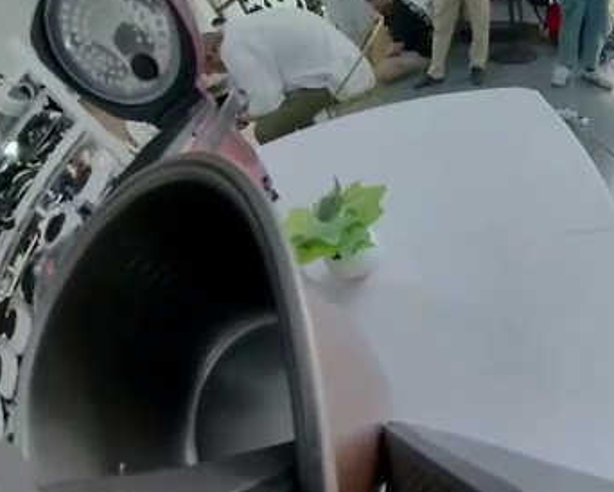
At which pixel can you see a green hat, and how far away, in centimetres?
Green hat not found
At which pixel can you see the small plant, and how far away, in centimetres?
(338, 225), 23 cm
